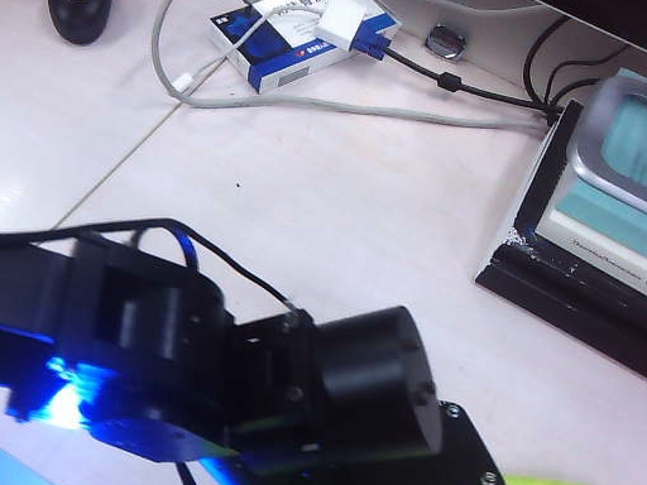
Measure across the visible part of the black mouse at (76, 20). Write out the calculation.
Real span ≈ 5.2 cm
Edge pixels: (52, 20), (106, 20)
Span in the image = 106 − 52 = 54 px
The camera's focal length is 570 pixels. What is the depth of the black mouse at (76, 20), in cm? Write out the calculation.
Distance from the camera = focal length × real span / span in the image = 570 × 5.2 / 54 = 54.9 cm
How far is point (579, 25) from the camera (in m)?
0.535
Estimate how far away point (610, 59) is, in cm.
54.0
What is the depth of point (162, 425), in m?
0.193
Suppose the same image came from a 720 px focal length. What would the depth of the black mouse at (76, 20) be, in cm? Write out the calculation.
Distance from the camera = focal length × real span / span in the image = 720 × 5.2 / 54 = 69.3 cm
